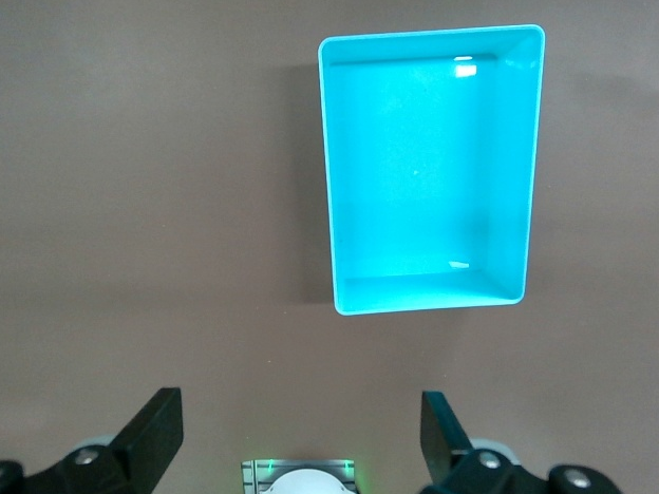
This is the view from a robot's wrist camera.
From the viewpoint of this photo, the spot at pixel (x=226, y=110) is 54.5 cm away.
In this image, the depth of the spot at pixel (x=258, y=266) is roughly 60.7 cm.
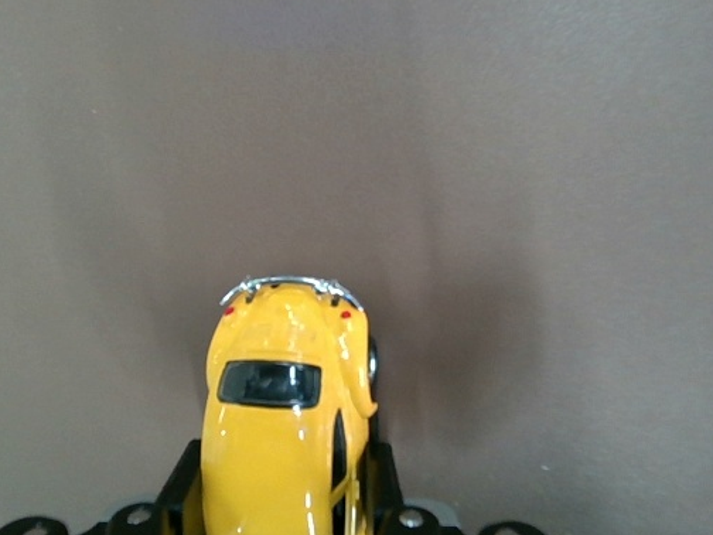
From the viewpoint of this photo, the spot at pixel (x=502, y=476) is 15.3 cm away.
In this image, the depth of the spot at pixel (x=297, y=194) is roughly 15.5 cm.
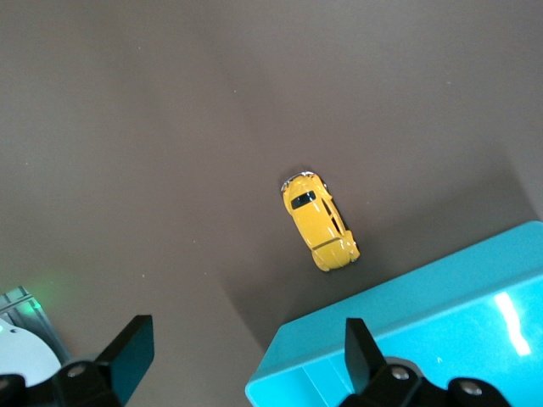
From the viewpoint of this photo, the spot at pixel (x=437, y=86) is 30.1 cm away.
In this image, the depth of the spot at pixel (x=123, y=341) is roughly 12.4 cm.
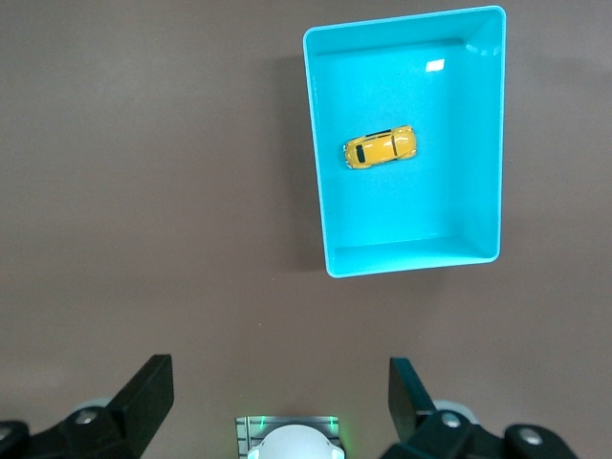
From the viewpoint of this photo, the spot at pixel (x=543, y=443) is 9.2 cm away.
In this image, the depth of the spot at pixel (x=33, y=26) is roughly 53.2 cm.
